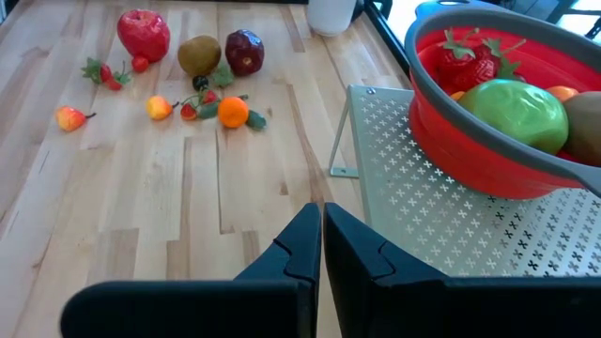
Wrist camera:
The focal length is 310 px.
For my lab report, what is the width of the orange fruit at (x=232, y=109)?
4.2 cm
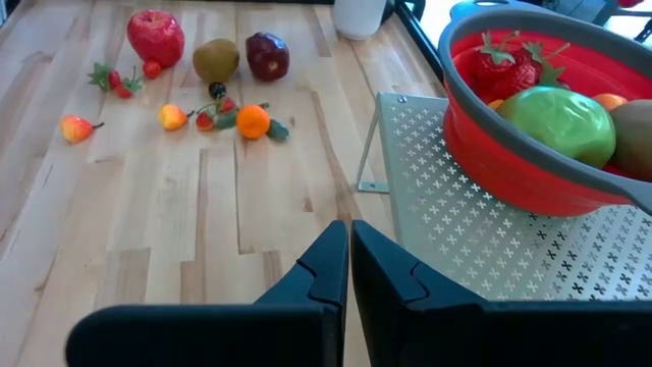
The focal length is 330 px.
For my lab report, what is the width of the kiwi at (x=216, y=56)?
6.6 cm
